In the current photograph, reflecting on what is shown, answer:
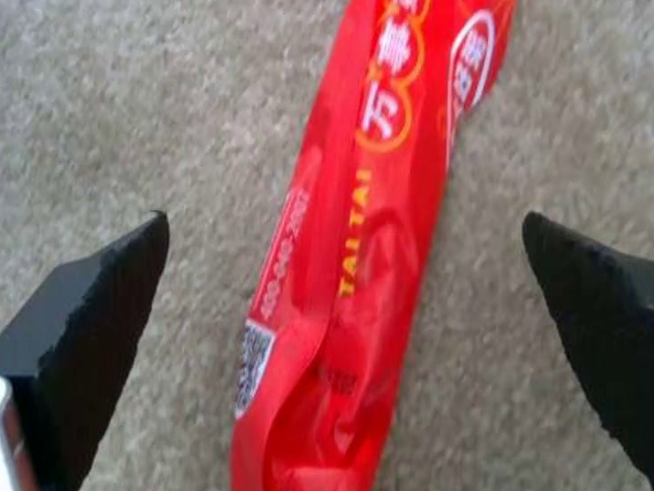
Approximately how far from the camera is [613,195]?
0.154 meters

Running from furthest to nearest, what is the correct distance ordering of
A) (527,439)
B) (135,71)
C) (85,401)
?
(135,71) > (527,439) > (85,401)

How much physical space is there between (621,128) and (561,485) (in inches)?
3.77

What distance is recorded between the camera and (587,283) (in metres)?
0.100

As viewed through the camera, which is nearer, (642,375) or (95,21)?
(642,375)

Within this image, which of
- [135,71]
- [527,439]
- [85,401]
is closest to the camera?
[85,401]

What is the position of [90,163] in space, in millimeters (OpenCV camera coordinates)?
(-101, -26, 180)

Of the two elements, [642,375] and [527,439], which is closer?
[642,375]

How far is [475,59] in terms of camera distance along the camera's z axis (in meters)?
0.152

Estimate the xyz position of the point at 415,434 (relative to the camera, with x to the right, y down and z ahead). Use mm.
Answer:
(29, 47, 146)

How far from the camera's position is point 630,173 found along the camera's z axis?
0.506 feet

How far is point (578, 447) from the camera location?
141mm

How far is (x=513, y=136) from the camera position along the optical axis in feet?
0.531

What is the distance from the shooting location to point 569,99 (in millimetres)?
162

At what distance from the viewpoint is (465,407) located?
146mm

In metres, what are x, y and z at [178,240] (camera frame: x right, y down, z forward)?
(-0.059, -0.002, 0.170)

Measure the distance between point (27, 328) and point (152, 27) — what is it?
0.143m

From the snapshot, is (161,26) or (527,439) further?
(161,26)

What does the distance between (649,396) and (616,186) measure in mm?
89

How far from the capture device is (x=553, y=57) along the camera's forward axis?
16.5 cm

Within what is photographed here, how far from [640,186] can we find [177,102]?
17.8 centimetres

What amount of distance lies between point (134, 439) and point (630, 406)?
5.93 inches

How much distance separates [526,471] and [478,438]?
16mm
